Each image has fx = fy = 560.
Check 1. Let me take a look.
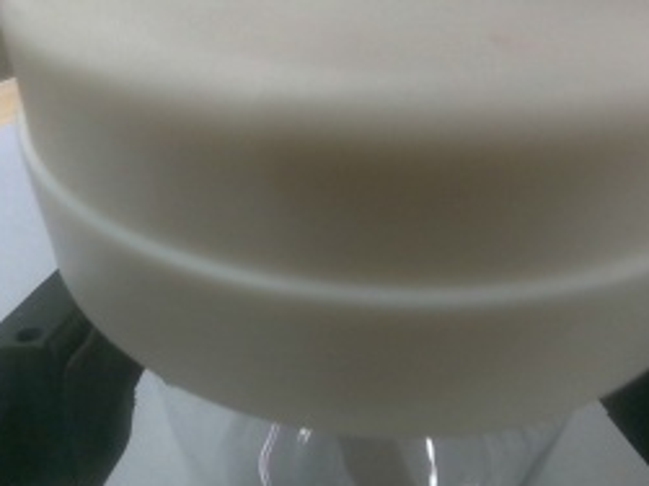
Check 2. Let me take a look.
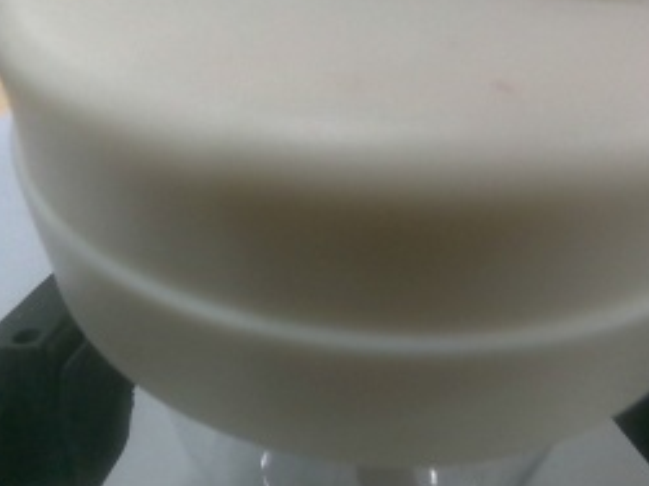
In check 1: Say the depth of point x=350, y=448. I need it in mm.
135 mm.
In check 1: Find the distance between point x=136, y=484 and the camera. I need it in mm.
129 mm.
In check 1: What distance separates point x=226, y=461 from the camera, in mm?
134 mm.
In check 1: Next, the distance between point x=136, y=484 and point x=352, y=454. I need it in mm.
51 mm.
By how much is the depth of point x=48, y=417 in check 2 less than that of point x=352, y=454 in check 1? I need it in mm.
69 mm.
